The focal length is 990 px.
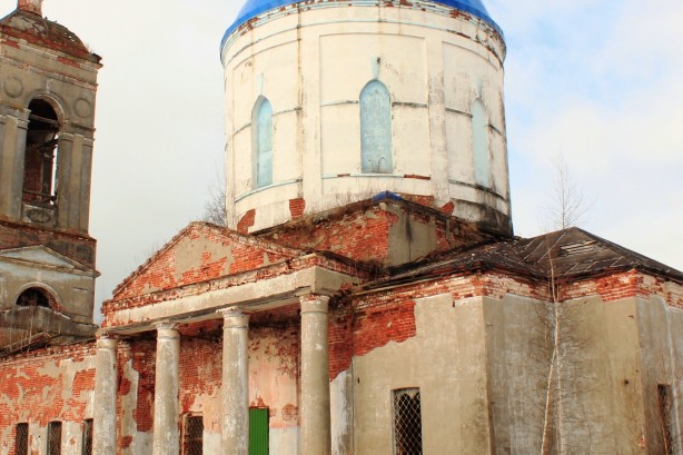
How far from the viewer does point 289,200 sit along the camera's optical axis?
17.7m

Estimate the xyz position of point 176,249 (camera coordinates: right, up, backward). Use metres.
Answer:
(-2.80, -0.38, -16.69)

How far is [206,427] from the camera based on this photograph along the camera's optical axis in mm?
17343

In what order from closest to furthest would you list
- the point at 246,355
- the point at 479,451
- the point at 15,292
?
the point at 479,451
the point at 246,355
the point at 15,292

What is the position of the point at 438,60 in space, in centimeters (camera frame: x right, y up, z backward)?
(179, 307, -1817)

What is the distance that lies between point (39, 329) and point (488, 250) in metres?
14.9

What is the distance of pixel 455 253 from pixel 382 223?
1.36 meters

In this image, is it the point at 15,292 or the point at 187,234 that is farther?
the point at 15,292

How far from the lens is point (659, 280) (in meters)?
14.0

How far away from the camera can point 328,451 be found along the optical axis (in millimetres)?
13926

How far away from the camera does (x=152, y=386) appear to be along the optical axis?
61.0 ft

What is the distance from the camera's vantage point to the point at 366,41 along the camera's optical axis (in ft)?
58.9

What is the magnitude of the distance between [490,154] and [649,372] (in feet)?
21.0

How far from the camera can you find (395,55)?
59.0ft

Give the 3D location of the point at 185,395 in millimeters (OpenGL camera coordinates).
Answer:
(-2783, -2977, -17711)

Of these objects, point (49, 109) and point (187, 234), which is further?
point (49, 109)

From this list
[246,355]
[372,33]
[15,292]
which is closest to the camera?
[246,355]

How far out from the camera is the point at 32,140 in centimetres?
2865

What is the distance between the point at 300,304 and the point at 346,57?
5.48m

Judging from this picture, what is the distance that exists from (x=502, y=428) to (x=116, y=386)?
25.0 ft

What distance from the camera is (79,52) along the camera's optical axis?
2883 centimetres

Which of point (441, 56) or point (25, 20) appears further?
point (25, 20)

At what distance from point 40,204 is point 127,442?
36.8 ft
